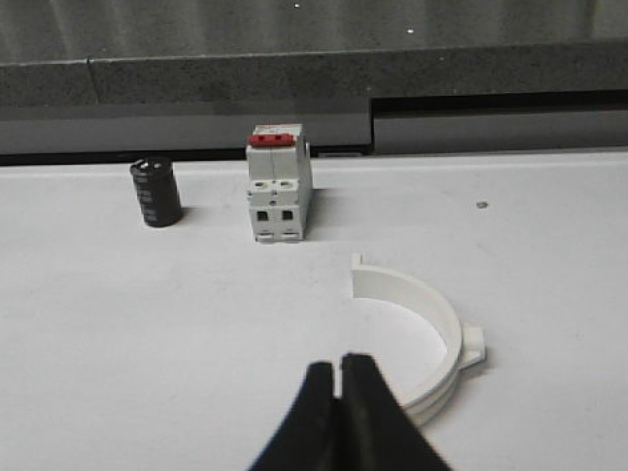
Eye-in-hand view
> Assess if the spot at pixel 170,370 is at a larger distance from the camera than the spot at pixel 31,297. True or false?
false
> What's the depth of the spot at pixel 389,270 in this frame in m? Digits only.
0.395
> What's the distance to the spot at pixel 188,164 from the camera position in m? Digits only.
0.586
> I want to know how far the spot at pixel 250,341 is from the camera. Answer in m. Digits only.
0.379
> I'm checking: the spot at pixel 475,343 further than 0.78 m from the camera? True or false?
false
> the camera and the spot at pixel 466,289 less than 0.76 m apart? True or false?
true
